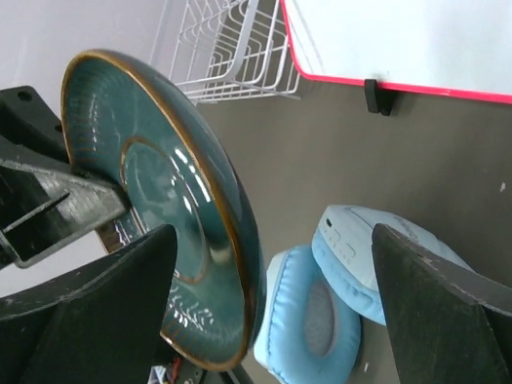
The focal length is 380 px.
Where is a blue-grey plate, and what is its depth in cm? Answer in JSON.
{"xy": [133, 130], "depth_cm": 16.4}
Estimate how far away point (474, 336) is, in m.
0.073
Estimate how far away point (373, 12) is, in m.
0.311
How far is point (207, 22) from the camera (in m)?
0.759
